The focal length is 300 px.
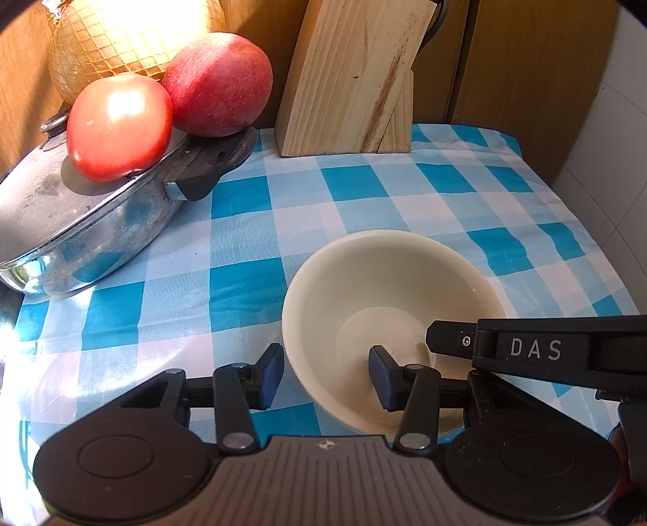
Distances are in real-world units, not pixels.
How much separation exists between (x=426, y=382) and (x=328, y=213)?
197 millimetres

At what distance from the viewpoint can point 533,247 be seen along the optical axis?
25.5 cm

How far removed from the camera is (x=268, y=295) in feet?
0.680

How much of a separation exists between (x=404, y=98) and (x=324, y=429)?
324 millimetres

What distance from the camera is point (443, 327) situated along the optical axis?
131mm

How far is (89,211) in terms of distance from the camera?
0.439ft

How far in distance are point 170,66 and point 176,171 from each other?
0.261 feet

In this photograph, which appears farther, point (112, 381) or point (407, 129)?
point (407, 129)

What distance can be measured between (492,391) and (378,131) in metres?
0.310

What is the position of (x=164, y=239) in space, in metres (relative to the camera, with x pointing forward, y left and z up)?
(0.235, 0.142, 0.037)

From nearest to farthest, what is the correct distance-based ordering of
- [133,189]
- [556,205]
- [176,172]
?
[133,189] < [176,172] < [556,205]

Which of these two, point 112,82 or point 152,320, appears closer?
point 112,82

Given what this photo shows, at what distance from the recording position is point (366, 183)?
29.2 cm

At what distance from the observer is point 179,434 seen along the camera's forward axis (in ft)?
0.190

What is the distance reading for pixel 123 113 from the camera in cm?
11.4

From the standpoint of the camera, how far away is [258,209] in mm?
261

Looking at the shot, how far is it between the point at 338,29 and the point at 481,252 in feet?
0.811

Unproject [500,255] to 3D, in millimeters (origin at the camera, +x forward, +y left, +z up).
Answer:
(244, -159, 24)

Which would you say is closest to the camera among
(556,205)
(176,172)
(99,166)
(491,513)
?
(491,513)

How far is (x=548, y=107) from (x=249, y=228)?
56.9 centimetres

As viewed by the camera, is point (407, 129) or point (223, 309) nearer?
point (223, 309)

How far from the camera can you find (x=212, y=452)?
5.7cm

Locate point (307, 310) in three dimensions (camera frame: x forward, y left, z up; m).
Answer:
(0.146, 0.010, -0.014)
